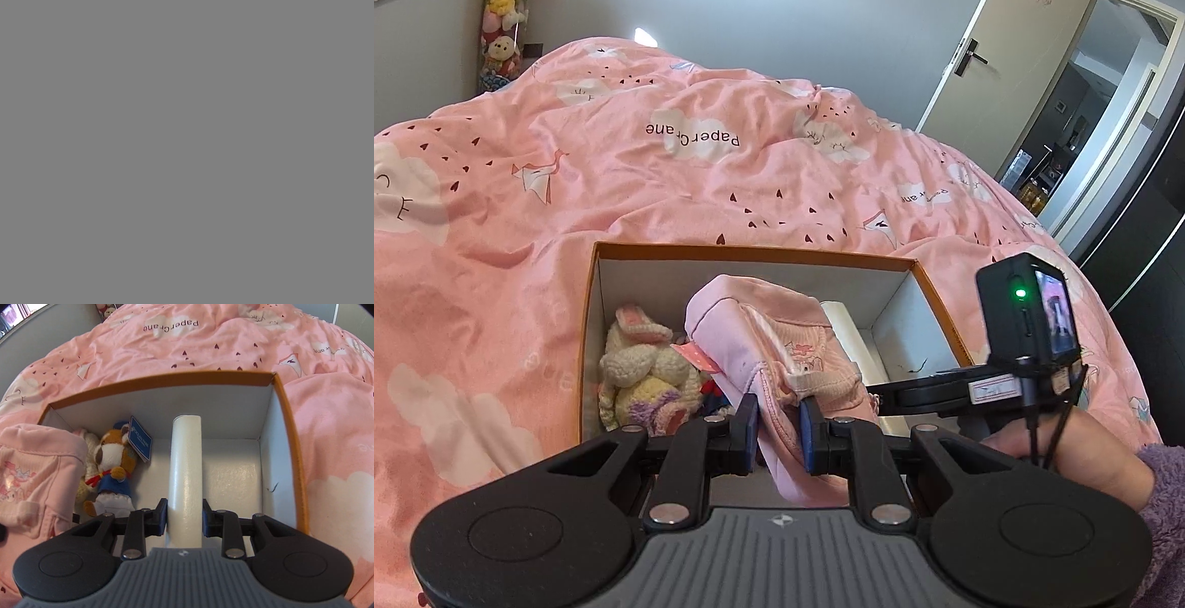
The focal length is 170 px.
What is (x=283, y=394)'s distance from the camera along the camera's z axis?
12.6cm

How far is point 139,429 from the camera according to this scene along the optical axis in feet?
0.735

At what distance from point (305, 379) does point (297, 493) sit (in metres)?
0.263

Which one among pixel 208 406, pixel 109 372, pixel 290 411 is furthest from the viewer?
pixel 109 372

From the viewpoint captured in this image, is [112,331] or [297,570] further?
[112,331]

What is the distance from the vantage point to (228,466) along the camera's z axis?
22.2 cm

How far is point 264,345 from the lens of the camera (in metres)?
0.332

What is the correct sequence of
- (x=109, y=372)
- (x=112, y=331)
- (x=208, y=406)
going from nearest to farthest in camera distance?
(x=208, y=406)
(x=109, y=372)
(x=112, y=331)

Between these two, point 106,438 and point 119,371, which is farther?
point 119,371

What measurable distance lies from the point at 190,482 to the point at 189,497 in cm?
1.2

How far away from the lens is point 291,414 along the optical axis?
0.383 ft

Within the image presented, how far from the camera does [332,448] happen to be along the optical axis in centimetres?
14.7

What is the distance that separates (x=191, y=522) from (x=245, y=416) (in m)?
0.139

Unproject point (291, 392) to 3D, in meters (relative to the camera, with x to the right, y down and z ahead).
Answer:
(0.176, -0.113, 0.230)

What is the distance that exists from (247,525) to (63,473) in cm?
11.3

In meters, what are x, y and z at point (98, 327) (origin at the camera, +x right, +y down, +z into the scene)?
(-0.366, -0.568, 0.516)

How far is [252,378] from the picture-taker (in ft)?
0.464

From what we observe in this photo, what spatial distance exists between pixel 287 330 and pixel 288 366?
33.9 centimetres

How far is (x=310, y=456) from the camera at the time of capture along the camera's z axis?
167 mm

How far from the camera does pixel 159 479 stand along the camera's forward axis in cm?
23.3

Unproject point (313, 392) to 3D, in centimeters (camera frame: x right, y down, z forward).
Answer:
(21.7, -11.4, 21.7)

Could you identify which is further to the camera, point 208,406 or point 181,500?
point 208,406

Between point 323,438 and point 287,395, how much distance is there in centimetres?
10.5
